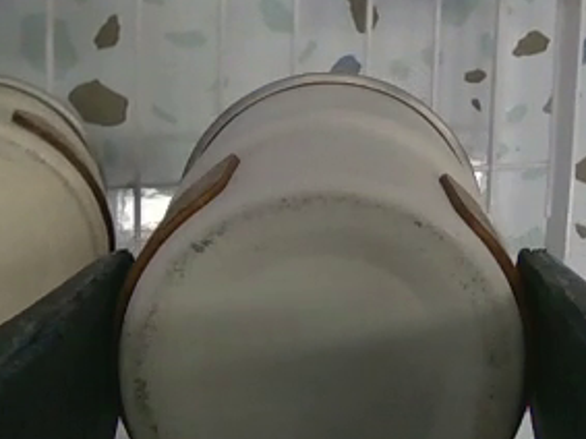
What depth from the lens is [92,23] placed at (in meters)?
0.293

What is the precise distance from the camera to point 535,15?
13.50 inches

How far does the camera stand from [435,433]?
0.416 ft

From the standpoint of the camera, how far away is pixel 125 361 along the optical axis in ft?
0.419

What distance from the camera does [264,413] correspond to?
0.422 feet

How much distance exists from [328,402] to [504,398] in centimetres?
2.7

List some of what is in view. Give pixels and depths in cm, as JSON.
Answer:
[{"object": "gripped cup", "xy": [313, 371], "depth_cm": 12.7}]

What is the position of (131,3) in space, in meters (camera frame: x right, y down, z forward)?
(-0.059, -0.079, 0.296)

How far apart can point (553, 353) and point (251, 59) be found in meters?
0.222

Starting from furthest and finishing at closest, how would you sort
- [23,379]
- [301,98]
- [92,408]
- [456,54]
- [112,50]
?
[456,54], [112,50], [301,98], [92,408], [23,379]

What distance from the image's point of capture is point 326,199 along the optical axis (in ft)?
0.395

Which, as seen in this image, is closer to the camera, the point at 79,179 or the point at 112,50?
the point at 79,179

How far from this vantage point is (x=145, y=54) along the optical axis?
0.302m

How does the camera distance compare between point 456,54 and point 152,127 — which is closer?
point 152,127

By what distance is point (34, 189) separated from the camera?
17.5 cm

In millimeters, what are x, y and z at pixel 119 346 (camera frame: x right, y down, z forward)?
(-25, 18, 125)

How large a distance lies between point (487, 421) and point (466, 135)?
9.23 inches

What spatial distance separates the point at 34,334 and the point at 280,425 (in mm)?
41
